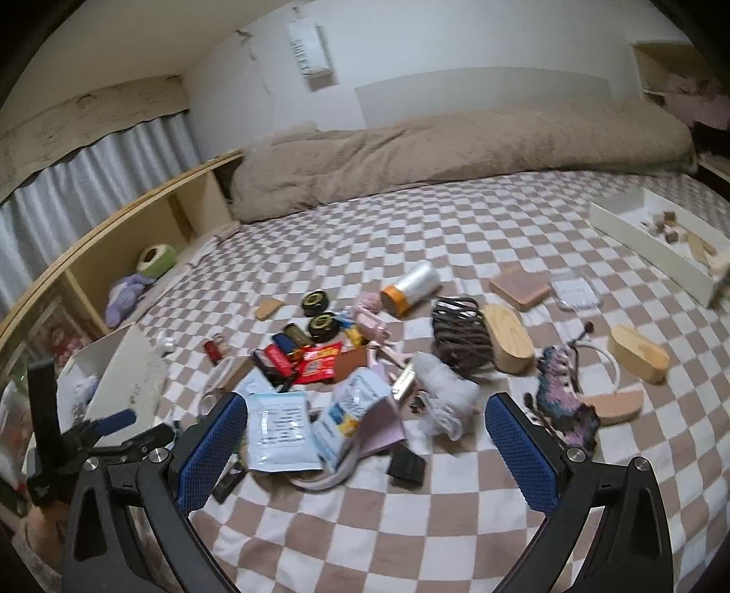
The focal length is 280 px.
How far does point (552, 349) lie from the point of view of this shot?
23.1cm
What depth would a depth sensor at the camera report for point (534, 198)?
56.0cm
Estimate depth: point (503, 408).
9.1cm
